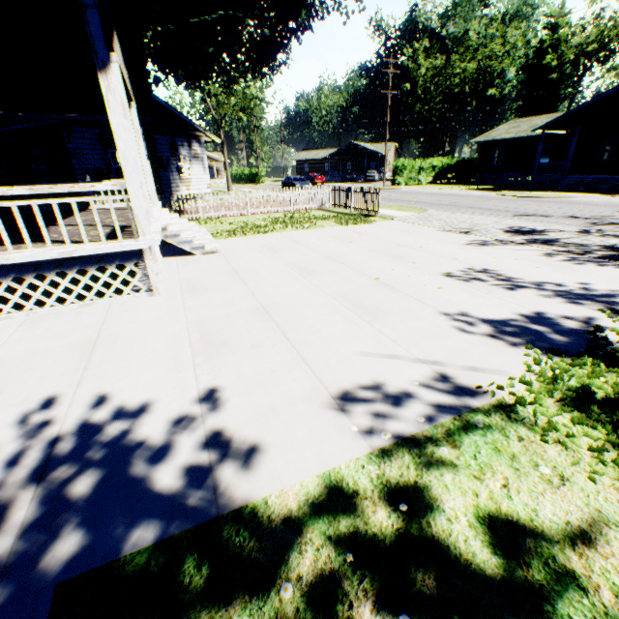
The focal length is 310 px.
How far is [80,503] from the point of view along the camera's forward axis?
7.34ft

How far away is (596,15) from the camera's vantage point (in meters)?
38.3

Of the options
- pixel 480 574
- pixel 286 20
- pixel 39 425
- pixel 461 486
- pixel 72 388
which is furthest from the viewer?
pixel 286 20

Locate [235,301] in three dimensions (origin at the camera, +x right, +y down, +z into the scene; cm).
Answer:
(-136, -15, 568)

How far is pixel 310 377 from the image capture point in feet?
11.5

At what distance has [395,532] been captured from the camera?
1.98 metres

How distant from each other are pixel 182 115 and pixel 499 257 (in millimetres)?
21391

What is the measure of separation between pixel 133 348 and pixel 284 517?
127 inches

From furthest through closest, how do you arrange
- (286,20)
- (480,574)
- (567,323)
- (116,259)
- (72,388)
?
(286,20) → (116,259) → (567,323) → (72,388) → (480,574)

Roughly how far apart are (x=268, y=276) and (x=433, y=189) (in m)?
29.5

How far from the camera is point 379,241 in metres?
9.88

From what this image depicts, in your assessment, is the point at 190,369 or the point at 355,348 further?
the point at 355,348

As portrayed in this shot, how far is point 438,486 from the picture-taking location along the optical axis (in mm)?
2254

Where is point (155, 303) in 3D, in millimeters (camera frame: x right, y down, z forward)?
(-2858, -116, 5734)

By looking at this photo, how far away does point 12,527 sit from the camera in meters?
2.10

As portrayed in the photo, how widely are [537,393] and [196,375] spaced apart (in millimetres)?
3628

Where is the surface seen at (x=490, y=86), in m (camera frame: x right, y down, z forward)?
(35.82, -44.03, 61.12)

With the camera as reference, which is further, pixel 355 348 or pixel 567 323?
pixel 567 323

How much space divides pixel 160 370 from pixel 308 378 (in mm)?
1801

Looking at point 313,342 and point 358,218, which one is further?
point 358,218

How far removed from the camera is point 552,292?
5.50 metres

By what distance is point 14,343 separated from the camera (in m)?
4.49

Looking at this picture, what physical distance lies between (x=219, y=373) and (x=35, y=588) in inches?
82.7
